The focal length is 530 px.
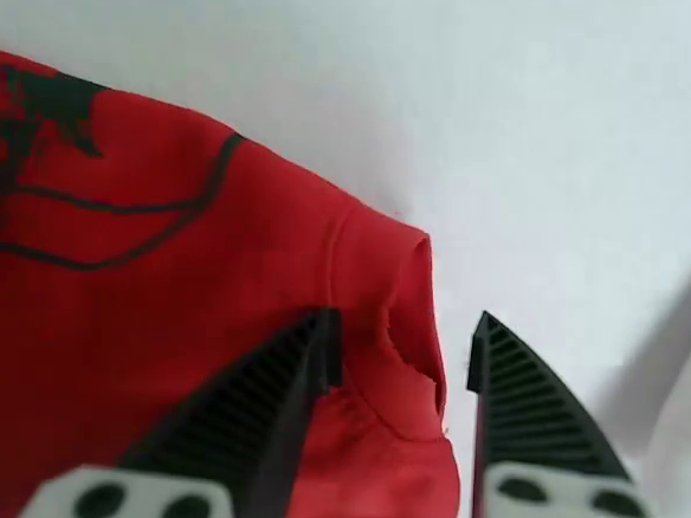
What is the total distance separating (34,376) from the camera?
142 millimetres

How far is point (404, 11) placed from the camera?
0.474 ft

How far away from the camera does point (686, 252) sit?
0.158m

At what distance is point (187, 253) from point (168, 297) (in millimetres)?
12

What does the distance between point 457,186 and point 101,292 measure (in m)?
0.101

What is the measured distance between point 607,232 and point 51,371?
16.0cm

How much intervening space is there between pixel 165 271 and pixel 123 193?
22 mm

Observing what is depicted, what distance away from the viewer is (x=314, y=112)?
6.00 inches

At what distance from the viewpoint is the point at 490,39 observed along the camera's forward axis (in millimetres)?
146

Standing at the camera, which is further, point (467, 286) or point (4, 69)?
point (467, 286)

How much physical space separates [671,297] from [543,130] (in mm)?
67

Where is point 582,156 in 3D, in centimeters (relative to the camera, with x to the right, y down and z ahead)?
(6.9, -3.0, 15.3)

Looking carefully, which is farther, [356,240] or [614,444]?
[614,444]

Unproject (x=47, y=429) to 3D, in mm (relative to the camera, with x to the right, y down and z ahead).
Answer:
(-78, 45, 145)

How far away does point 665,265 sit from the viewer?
160 millimetres

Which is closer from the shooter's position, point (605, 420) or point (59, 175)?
point (59, 175)

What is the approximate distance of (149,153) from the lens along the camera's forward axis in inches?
5.32

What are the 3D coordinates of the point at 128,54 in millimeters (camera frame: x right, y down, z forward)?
(-60, -56, 150)

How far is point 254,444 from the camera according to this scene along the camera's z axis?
90mm

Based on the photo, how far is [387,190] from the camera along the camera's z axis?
157 millimetres
